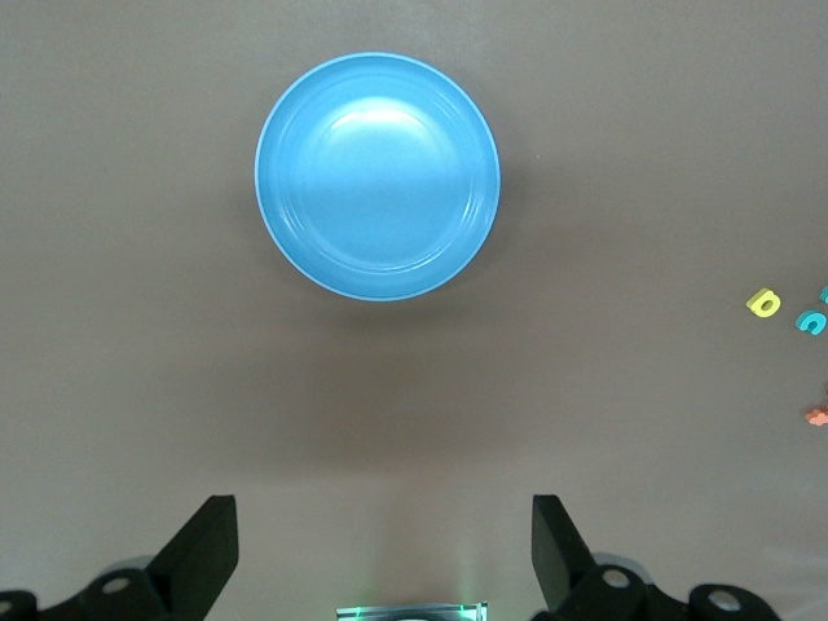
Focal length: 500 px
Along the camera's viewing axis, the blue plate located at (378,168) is 42 cm out.
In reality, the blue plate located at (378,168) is 20 cm wide.
